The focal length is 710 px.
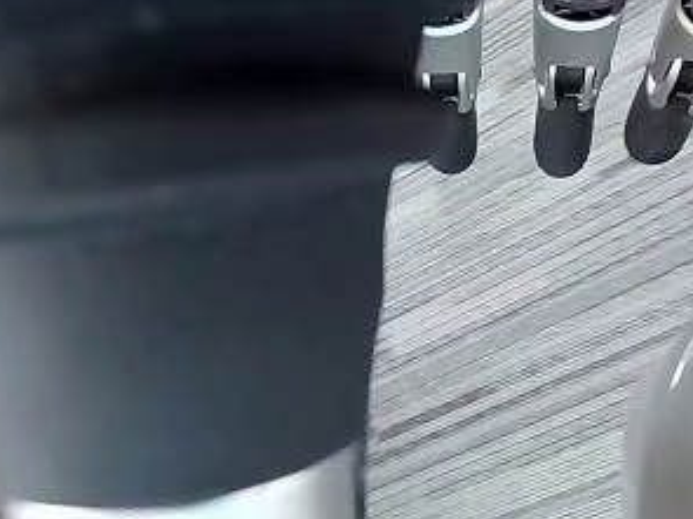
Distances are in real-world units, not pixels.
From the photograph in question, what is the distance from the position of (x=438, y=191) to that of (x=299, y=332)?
2.208ft

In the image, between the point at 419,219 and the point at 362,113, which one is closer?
the point at 362,113

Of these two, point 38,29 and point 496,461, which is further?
point 496,461

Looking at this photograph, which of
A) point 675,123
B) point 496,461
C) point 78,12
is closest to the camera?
point 78,12

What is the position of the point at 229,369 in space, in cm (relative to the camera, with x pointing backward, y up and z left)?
(-6.2, -0.9, 1.0)

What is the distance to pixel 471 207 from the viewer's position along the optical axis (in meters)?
0.704

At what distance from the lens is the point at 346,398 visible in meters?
0.077

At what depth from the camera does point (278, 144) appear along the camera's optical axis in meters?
0.055

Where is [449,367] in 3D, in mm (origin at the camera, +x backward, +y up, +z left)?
(-673, -105, -100)

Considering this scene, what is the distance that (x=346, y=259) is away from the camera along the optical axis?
6.5 centimetres

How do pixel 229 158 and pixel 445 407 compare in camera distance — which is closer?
pixel 229 158

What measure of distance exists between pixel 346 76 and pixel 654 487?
2.96 inches

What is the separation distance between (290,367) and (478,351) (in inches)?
24.19

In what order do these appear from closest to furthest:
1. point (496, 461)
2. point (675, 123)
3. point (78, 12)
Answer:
point (78, 12) → point (675, 123) → point (496, 461)

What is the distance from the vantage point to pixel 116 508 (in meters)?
0.062

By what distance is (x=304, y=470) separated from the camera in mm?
72

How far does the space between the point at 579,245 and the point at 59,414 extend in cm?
62.6

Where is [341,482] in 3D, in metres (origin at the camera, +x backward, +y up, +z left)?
(-0.077, -0.025, 0.001)

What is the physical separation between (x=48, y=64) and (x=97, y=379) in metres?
0.023

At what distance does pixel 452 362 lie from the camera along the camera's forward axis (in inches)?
26.49

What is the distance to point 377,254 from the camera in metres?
0.069

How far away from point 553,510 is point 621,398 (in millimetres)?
117

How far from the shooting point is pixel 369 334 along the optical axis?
7.8 centimetres
